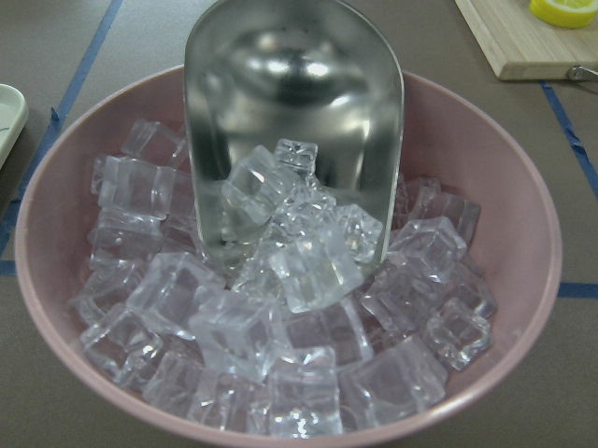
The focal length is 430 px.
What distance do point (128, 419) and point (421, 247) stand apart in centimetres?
16.2

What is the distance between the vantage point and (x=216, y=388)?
0.521 ft

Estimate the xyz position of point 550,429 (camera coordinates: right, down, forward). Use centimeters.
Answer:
(12.6, 10.2, 21.6)

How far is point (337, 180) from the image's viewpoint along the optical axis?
0.221m

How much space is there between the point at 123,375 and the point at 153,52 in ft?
1.032

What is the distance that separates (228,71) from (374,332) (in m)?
0.138

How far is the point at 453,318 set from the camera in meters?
0.185

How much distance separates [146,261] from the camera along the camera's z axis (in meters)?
0.192

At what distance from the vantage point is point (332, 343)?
0.553 ft

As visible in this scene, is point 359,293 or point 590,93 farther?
point 590,93

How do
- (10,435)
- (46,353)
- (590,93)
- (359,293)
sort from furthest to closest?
(590,93) > (46,353) > (10,435) > (359,293)

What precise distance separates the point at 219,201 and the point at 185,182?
2.4cm

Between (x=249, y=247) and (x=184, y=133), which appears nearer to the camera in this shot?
(x=249, y=247)

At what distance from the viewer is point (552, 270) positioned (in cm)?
16.8

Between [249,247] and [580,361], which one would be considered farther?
[580,361]

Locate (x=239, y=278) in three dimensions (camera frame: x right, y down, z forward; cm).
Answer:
(-2.5, 2.2, 18.0)

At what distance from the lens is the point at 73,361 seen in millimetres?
130

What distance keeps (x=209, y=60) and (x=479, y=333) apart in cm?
17.0

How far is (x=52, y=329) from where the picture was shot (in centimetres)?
13.5

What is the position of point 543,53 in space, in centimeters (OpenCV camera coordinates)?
(21.5, -15.3, 38.1)

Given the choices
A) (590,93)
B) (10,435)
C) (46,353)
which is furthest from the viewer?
(590,93)

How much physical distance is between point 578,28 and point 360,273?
1.287ft

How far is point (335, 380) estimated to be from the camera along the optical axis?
0.160 metres
